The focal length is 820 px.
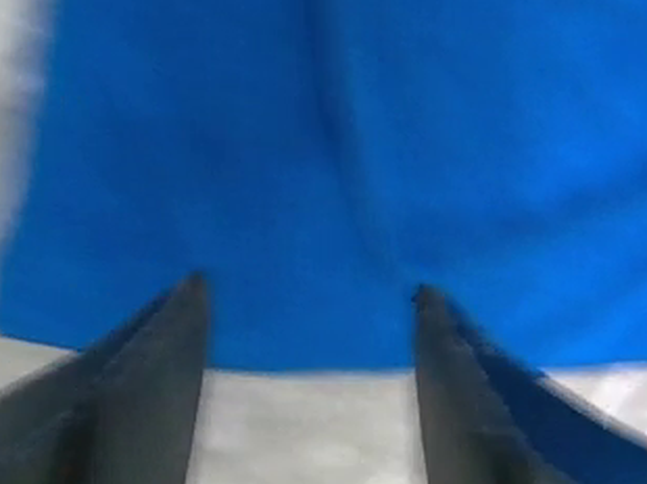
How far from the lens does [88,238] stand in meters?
0.210

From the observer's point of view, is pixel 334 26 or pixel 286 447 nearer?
pixel 334 26

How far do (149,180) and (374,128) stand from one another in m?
0.065

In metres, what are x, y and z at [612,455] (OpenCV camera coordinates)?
(0.026, 0.019, 0.074)

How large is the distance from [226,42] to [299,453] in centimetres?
14.2

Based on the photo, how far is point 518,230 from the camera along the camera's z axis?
0.898ft

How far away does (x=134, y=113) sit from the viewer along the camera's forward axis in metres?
0.202

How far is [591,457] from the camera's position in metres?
0.073

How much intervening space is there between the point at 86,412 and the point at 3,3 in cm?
12.7

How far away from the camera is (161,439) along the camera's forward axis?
0.107 m

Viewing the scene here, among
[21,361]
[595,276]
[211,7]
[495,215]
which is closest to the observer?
[211,7]

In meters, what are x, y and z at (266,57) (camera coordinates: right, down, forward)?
(-0.015, -0.048, 0.209)

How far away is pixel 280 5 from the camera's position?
20.5 cm

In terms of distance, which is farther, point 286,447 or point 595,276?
point 595,276

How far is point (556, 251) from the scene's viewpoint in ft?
0.937

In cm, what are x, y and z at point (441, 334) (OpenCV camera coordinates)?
(1.6, 1.3, 11.4)

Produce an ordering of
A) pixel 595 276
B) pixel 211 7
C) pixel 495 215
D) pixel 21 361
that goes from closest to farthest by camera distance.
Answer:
pixel 211 7
pixel 21 361
pixel 495 215
pixel 595 276

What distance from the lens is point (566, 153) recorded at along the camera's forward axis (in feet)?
0.879

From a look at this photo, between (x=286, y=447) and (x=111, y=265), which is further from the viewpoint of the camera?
(x=286, y=447)

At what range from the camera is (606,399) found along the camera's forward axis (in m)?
0.344

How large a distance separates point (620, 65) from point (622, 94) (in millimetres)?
11

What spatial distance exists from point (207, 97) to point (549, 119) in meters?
0.115

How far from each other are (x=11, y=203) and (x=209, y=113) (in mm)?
53
